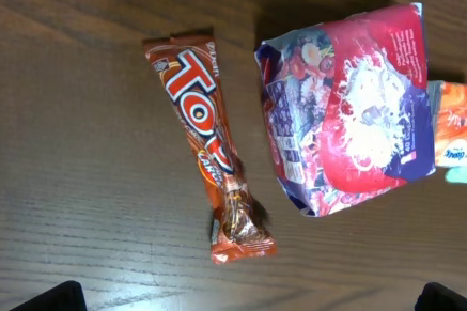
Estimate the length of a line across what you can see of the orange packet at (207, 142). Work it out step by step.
Physical span ≈ 17.0 cm
Edges: (176, 38), (242, 257)
Apparent span = √((242 - 176)² + (257 - 38)²) = 229 px
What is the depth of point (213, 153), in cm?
24.3
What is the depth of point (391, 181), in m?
0.264
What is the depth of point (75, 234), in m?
0.255
